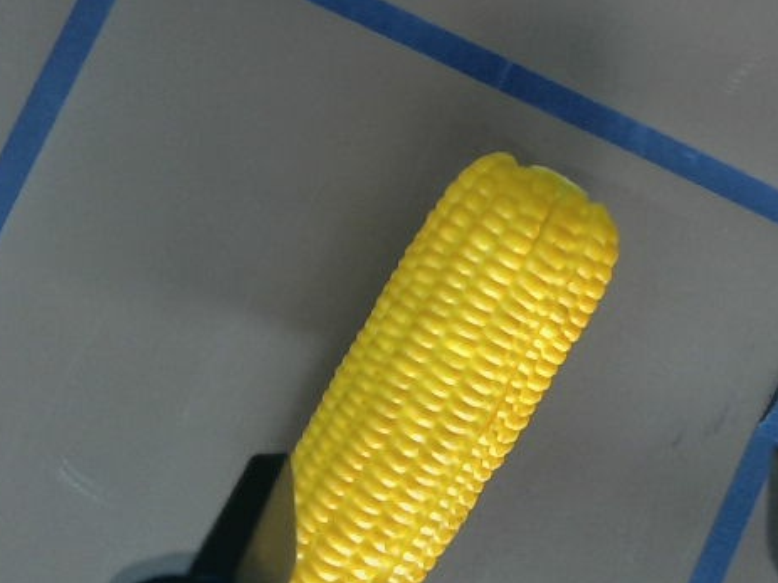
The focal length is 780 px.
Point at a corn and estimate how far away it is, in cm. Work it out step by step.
Location: (486, 303)
Endpoints: (357, 341), (517, 435)
Span in pixels = √((517 − 357)² + (435 − 341)²) = 186 px
Physical span ≈ 4.8 cm
Distance = focal length × physical span ÷ span in pixels = 780 × 4.8 ÷ 186 = 20.1 cm
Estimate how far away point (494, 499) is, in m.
0.233
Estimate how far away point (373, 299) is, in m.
0.231
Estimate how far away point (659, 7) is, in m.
0.240
